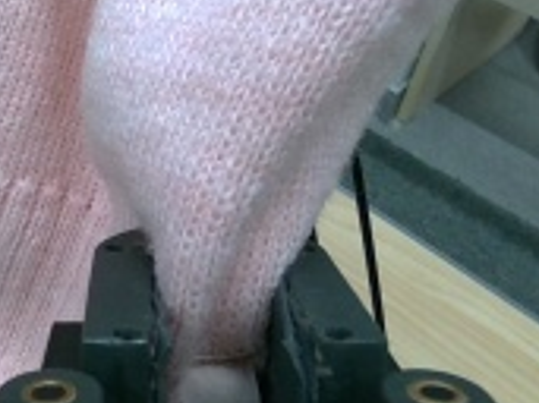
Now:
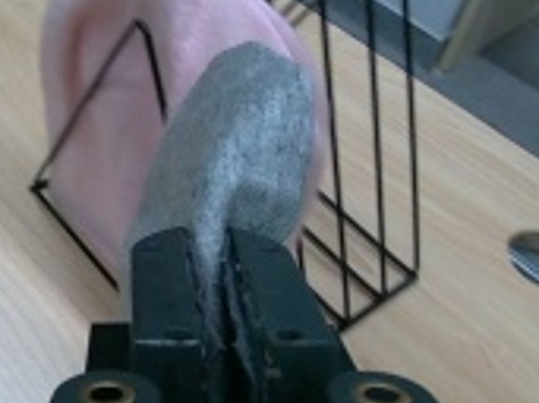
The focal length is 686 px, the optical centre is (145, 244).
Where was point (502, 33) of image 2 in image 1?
[459, 77]
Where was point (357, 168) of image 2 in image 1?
hidden
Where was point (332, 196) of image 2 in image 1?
out of view
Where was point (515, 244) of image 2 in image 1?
out of view
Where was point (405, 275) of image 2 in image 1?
out of view
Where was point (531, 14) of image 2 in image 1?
[485, 56]
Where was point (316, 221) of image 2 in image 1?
out of view
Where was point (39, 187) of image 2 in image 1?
out of view
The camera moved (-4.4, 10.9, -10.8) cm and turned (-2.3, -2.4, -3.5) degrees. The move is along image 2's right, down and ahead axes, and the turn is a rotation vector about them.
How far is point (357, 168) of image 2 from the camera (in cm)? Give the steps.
In image 1: hidden, so can't triangulate
Estimated depth ≈ 48.0 cm
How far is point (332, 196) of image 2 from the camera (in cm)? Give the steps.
In image 1: out of view, so can't triangulate
Estimated depth ≈ 45.7 cm
